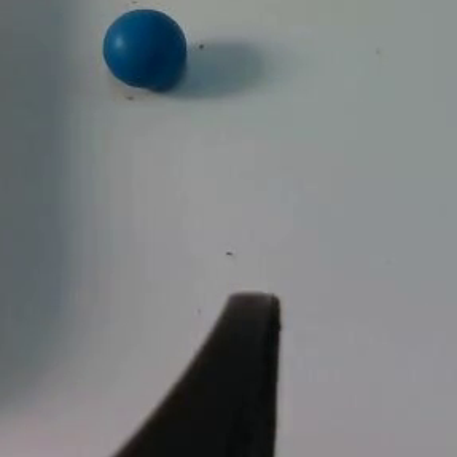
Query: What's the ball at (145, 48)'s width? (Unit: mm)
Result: 43 mm.
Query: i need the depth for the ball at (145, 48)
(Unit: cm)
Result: 49.1 cm.
